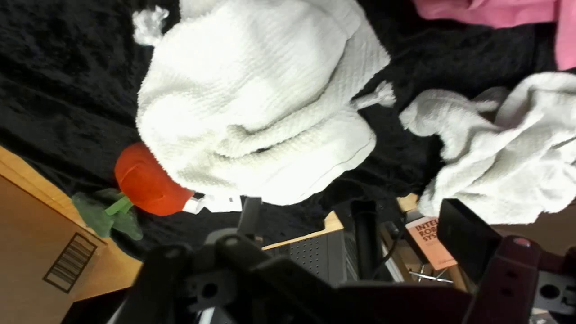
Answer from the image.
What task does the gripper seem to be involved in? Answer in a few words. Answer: Picking up or sorting cloths
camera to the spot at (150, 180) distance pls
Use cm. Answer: 32.9
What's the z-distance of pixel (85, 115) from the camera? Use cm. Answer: 35.5
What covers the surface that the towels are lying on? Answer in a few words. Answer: A black, velvety cloth
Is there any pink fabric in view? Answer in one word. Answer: Yes
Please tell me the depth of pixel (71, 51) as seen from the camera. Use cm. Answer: 31.0
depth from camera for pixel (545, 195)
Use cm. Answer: 31.6
